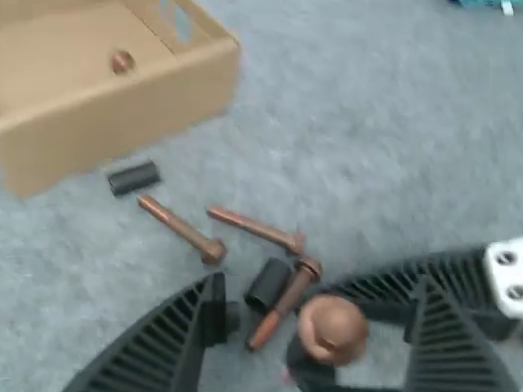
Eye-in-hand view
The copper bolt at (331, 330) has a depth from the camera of 4.9 inches.
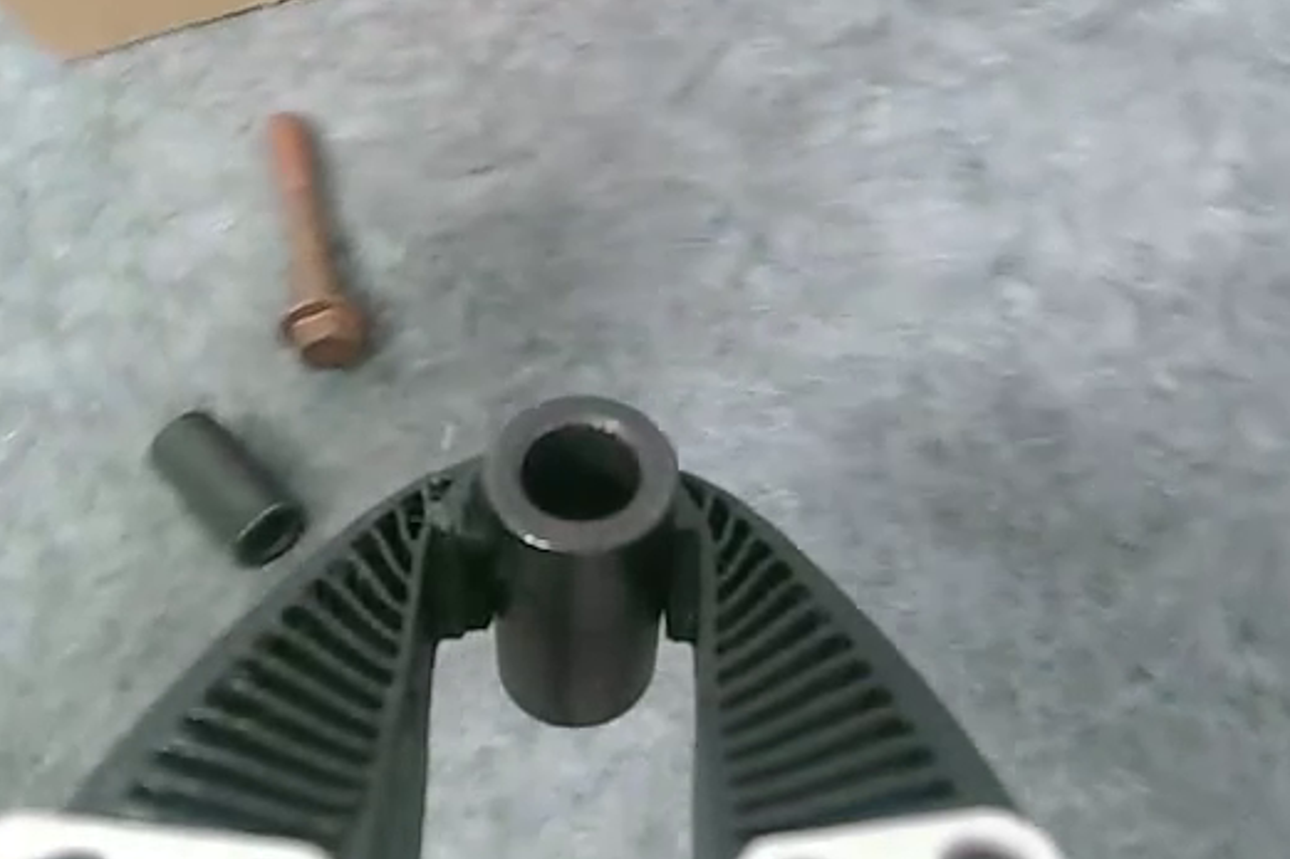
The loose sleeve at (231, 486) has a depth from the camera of 9.2 inches.
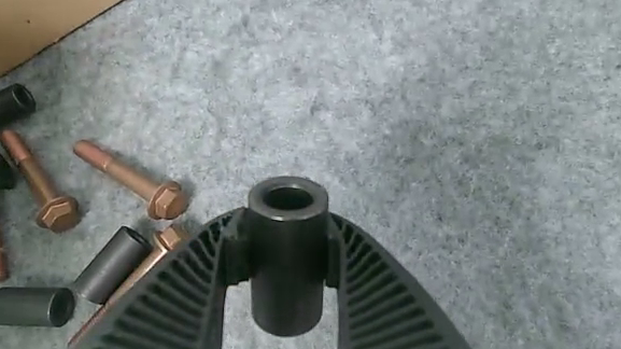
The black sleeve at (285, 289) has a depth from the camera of 4.8 inches.
